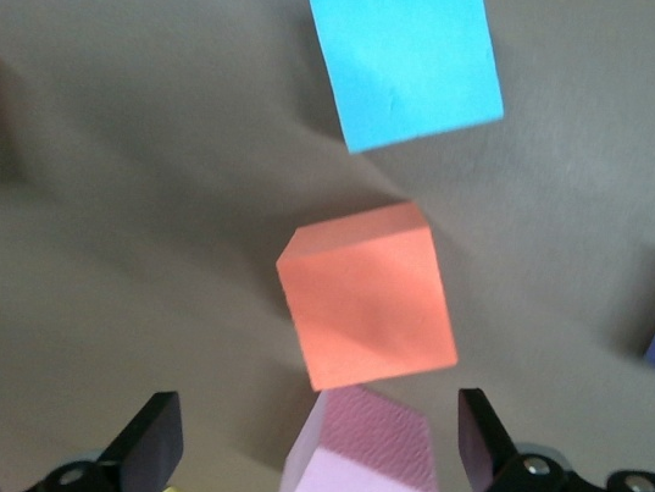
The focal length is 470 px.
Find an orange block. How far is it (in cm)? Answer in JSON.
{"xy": [361, 277], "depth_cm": 18.3}
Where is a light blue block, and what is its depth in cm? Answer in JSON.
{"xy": [401, 27], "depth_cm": 16.6}
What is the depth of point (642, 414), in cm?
25.6
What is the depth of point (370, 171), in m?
0.235
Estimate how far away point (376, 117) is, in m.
0.173
